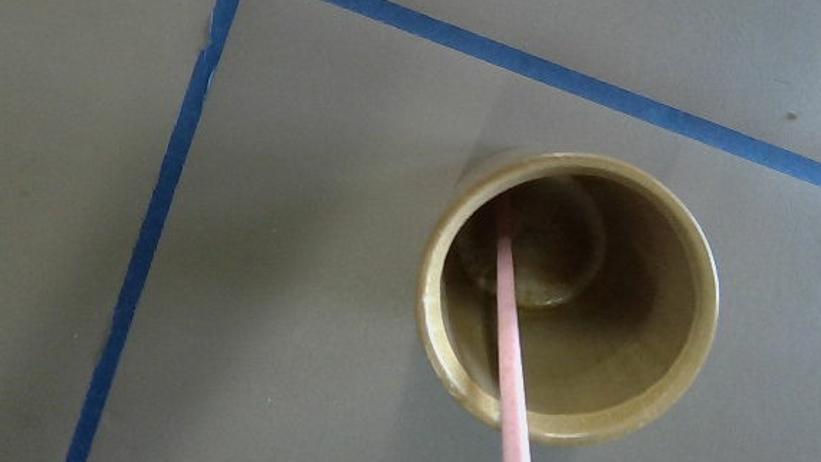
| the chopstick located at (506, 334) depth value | 20.6 centimetres. |
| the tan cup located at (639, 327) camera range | 23.2 centimetres. |
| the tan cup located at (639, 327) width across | 9.0 centimetres. |
